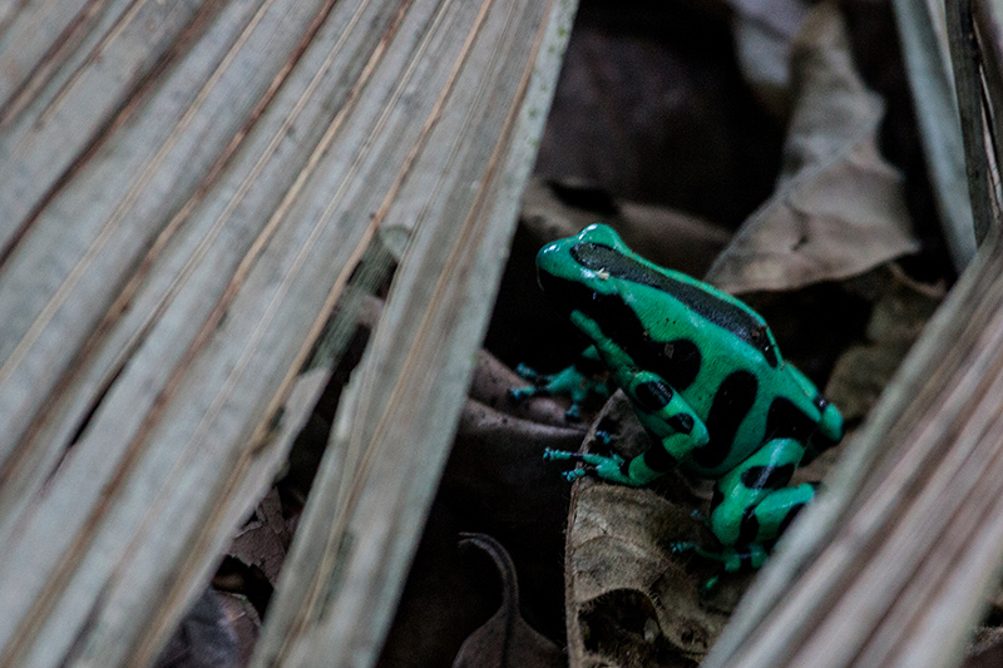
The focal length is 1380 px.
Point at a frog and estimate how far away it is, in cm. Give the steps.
Location: (688, 390)
Opposite edges: (563, 240), (794, 515)
Size in pixels = sqrt((794 - 563)^2 + (515 - 240)^2) = 359 px
True size ≈ 3.6 cm
Distance from the camera = focal length * true size / size in pixels = 1380 * 3.6 / 359 = 13.8 cm
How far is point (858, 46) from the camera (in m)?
0.176
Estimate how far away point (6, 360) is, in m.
0.089
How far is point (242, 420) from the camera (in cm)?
9.2
